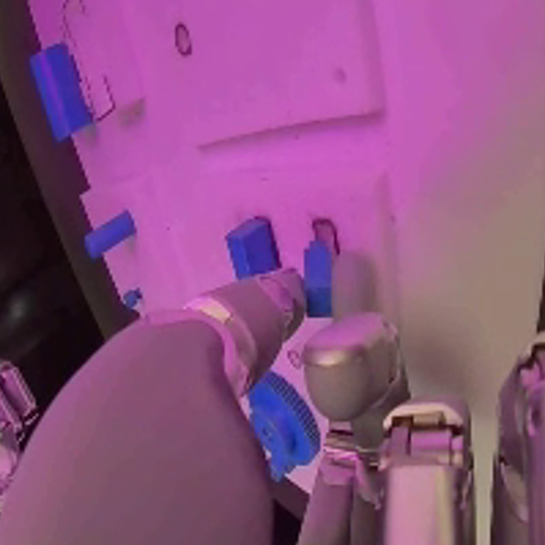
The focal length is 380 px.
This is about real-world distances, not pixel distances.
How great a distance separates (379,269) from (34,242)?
1.139 meters

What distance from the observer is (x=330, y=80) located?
4.59 inches

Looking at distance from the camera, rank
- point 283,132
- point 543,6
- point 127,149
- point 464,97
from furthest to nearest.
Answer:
1. point 127,149
2. point 283,132
3. point 464,97
4. point 543,6

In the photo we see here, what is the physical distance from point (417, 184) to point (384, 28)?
4.1cm

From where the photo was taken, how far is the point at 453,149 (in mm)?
103

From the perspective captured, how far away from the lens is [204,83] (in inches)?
6.36

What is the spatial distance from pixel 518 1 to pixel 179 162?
7.07 inches

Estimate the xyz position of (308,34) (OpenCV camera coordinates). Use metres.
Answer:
(0.011, -0.063, 0.115)

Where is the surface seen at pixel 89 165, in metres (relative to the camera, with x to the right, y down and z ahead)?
(-0.170, -0.085, 0.323)

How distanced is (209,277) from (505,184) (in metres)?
0.181

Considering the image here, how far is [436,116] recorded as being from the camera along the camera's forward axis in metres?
0.103

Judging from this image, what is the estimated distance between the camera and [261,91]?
0.455ft

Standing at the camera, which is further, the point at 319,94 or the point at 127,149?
the point at 127,149

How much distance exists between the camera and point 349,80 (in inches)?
4.41

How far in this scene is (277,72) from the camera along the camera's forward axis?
0.130 metres

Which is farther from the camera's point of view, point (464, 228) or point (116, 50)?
point (116, 50)

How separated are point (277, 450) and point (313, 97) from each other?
7.02 inches

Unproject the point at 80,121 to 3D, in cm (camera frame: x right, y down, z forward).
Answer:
(-15.1, -10.1, 27.0)

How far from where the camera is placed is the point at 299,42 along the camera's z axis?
119 mm

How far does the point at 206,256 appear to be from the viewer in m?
0.231

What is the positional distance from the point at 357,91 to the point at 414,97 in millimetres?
18

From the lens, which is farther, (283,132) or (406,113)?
(283,132)

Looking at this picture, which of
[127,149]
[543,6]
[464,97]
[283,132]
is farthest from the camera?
[127,149]
